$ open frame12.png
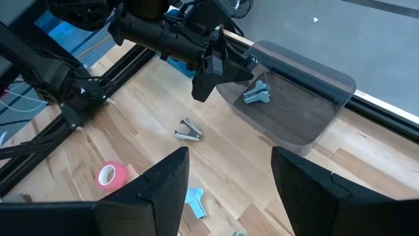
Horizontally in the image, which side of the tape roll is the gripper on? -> Right.
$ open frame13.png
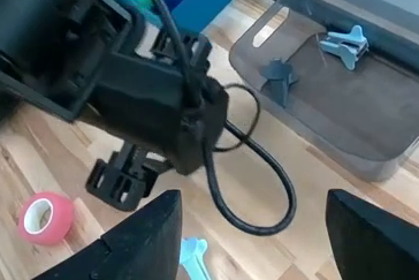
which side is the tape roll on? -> Left.
